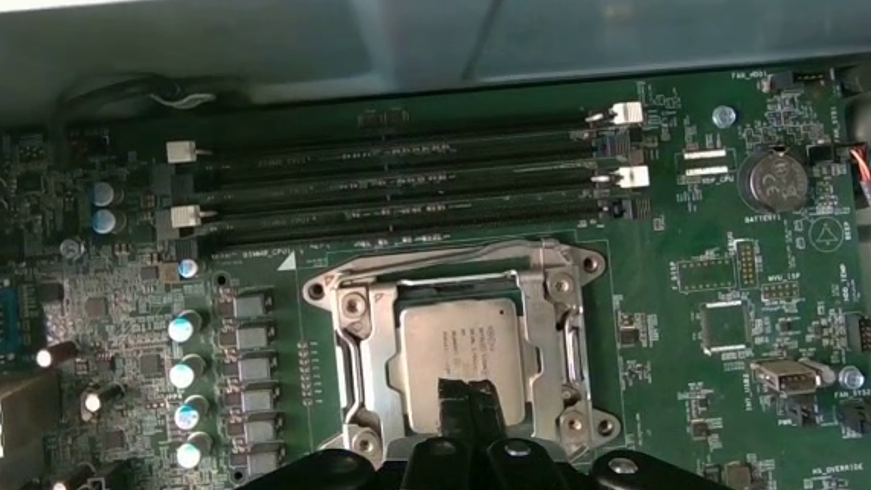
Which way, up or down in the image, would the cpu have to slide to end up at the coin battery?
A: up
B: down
A: up
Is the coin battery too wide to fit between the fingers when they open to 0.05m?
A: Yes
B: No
B: No
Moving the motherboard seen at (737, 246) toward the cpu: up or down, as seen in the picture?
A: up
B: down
B: down
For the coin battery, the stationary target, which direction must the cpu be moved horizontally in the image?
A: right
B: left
A: right
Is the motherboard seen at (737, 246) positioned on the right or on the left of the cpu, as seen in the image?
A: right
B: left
A: right
